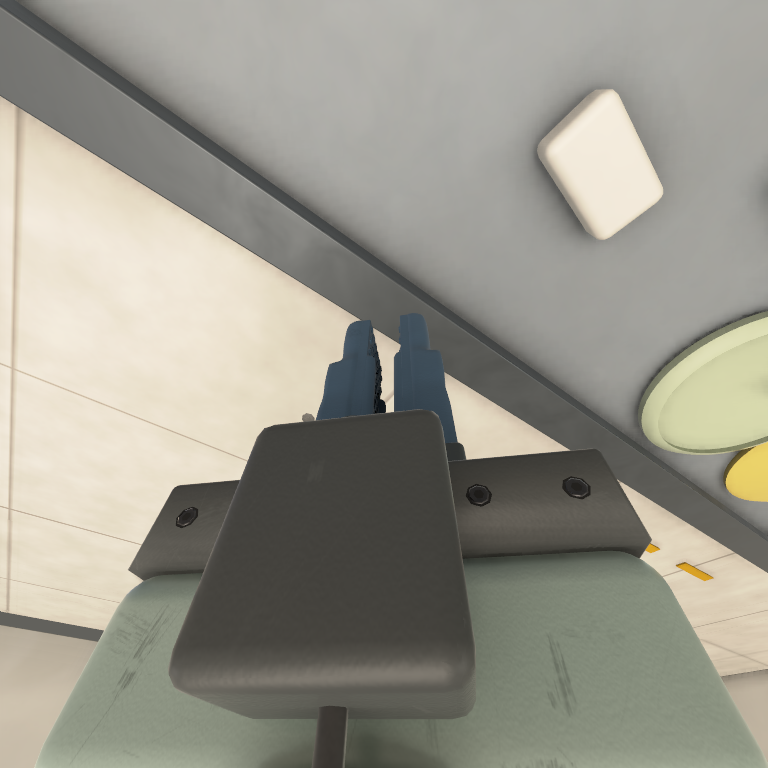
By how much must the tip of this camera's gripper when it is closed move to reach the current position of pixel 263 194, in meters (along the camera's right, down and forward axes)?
(-0.092, -0.123, 0.101)

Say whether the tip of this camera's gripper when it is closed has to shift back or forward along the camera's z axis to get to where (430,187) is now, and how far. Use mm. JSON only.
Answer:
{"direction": "forward", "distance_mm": 118}

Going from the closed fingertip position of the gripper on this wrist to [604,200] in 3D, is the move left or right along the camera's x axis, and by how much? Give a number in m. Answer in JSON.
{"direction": "right", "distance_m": 0.157}

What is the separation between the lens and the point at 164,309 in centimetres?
37.1

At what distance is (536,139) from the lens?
254mm

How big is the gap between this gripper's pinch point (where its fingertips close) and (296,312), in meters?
0.24

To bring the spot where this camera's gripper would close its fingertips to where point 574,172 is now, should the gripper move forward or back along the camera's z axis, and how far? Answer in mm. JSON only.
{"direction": "forward", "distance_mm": 84}

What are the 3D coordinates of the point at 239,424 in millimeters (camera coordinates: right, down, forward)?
(-201, 56, 483)

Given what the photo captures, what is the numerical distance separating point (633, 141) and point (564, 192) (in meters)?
0.05

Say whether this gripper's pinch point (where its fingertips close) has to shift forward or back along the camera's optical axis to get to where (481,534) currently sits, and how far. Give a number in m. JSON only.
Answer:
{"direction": "back", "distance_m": 0.096}

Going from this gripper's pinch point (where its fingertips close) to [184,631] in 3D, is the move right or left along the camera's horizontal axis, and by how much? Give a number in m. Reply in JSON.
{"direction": "left", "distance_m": 0.024}

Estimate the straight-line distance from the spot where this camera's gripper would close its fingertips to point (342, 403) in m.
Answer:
0.06

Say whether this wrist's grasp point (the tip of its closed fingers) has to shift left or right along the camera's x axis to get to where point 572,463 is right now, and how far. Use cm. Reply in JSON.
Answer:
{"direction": "right", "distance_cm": 3.4}

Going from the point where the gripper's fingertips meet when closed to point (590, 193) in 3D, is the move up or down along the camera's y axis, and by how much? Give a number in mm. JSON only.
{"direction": "up", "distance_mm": 118}

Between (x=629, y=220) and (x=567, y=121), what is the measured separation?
0.09 m

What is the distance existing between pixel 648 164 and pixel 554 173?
0.199 ft

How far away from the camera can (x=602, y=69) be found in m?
0.23

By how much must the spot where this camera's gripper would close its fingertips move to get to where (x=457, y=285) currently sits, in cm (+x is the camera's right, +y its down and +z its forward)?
(6.6, -7.4, 17.0)

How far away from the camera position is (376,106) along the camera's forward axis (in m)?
0.24

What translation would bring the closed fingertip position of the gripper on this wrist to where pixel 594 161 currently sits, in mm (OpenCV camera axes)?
(141, -134, 80)
